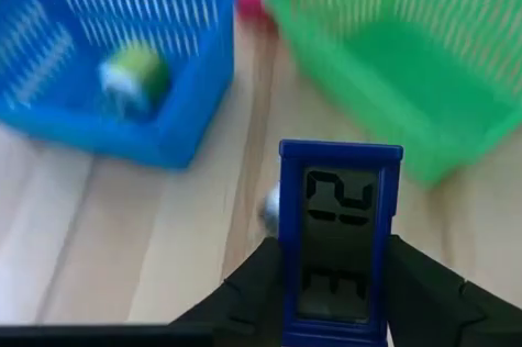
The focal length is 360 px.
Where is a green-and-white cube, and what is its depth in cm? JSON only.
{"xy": [133, 76], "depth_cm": 21.1}
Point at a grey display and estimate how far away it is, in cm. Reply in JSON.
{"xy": [340, 256], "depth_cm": 9.5}
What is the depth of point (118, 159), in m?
0.221
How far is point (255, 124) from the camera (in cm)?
22.7
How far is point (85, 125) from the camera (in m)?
0.172
